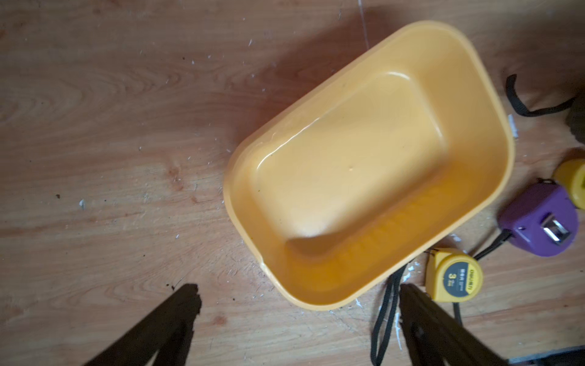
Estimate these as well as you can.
Query: What depth does the camera see the point at (230, 30) at, in cm? No need to be exact.
Result: 22
Query: What depth does the camera see the point at (189, 60) at, in cm? No need to be exact.
Result: 22
Query: How far back from the lens is the point at (371, 149), in cm? No need to be exact.
Result: 24
Query: does the camera sit more than 10 cm from the point at (120, 97)
Result: Yes.
Query: How far from the point at (230, 30) is the point at (371, 149), in cm? No need to be exact.
Result: 20
Query: depth of the point at (535, 109)
I need it in cm. No need to be exact.
Result: 25
Query: The point at (221, 218) is how far from the camera, in cm? No need to be exact.
Result: 24
